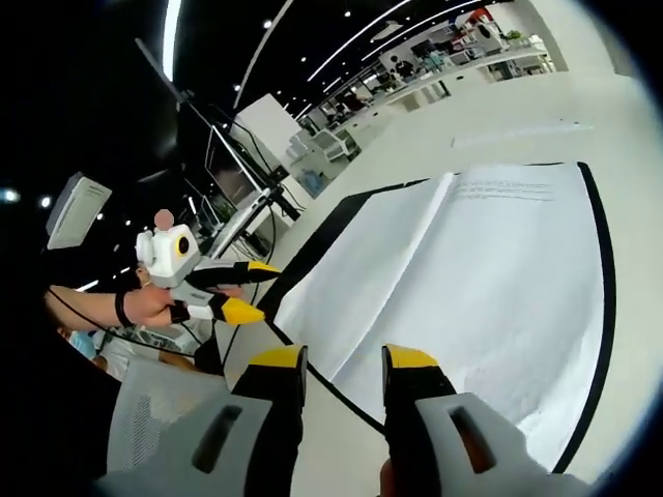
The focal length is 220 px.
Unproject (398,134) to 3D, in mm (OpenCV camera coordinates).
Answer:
(205, -421, 672)

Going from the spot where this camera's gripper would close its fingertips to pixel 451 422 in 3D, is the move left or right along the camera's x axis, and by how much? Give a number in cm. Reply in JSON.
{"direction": "right", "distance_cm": 3.1}

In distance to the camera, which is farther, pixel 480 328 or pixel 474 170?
pixel 474 170

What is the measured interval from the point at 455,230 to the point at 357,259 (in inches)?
5.23

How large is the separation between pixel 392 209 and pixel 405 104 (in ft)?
9.264

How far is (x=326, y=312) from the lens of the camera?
24.8cm

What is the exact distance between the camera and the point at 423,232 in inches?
9.01

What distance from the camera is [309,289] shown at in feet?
1.034

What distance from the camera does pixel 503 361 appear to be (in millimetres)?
93

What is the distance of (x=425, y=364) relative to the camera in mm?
89

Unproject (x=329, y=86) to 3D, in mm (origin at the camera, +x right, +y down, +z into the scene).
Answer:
(-258, -4178, 4306)

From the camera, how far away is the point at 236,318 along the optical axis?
8.36 inches

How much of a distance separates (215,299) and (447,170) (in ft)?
1.243

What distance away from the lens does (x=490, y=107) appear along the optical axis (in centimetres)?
36.9

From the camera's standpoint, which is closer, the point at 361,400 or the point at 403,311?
the point at 361,400

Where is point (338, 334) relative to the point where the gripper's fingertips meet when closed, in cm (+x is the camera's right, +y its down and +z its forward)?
(-0.6, 2.1, 8.4)

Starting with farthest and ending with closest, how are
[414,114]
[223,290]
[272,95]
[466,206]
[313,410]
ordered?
[272,95], [414,114], [223,290], [466,206], [313,410]

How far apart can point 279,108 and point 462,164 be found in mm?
4963

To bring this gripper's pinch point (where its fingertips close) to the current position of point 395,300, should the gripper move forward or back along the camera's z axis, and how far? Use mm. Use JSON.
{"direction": "forward", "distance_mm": 66}

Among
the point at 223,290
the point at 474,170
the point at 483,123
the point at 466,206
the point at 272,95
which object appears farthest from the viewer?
the point at 272,95

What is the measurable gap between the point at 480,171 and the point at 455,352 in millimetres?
224

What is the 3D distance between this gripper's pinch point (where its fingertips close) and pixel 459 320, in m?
0.084

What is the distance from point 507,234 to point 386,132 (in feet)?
2.691

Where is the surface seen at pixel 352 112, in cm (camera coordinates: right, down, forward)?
(28.9, -326.0, 430.1)

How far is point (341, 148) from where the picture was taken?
292.0 centimetres

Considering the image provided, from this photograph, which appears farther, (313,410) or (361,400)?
(313,410)

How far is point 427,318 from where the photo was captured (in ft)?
0.512
